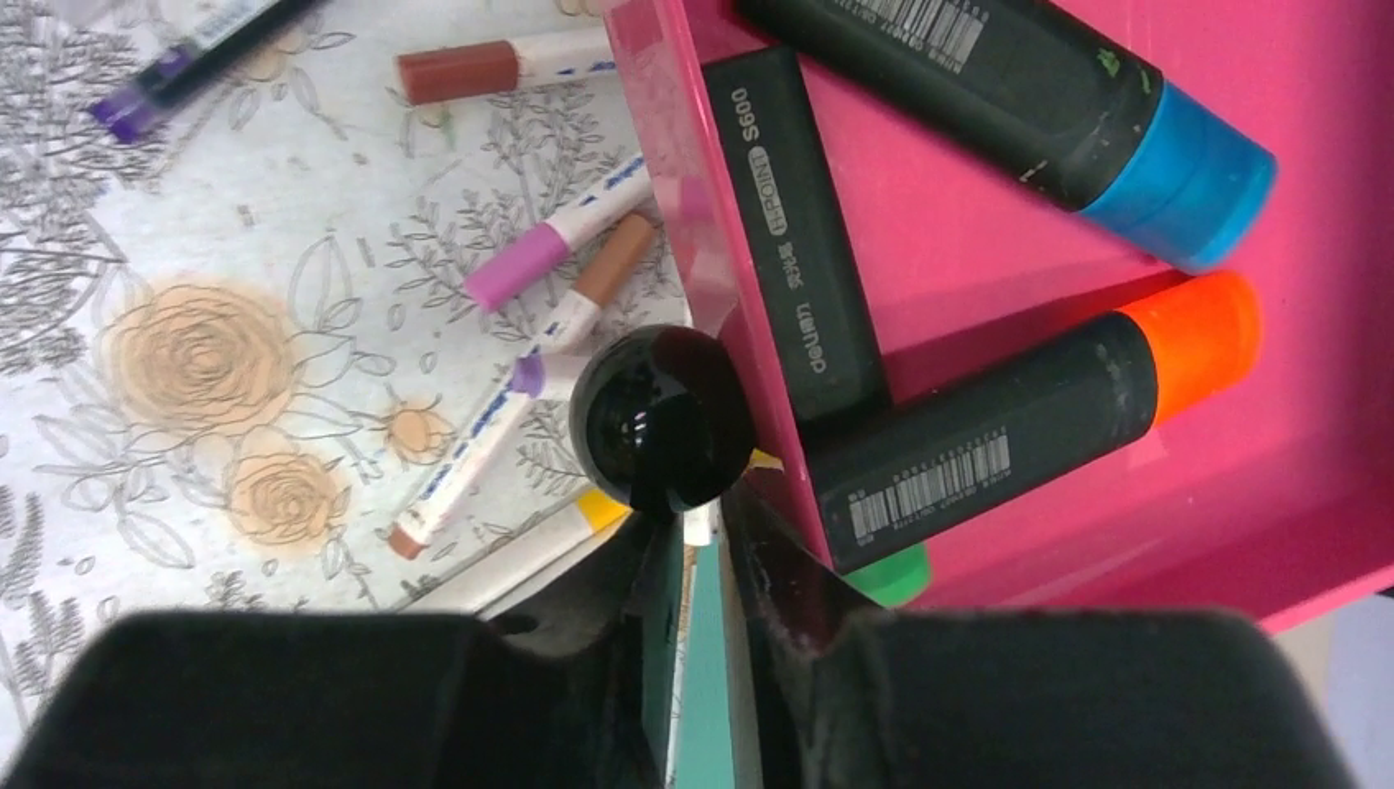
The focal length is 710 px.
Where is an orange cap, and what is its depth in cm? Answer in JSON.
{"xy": [1197, 319], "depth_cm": 13.2}
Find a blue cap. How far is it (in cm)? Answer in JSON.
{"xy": [1182, 201], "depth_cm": 12.2}
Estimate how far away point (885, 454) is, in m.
0.12
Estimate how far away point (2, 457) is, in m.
0.17
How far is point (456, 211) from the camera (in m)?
0.20
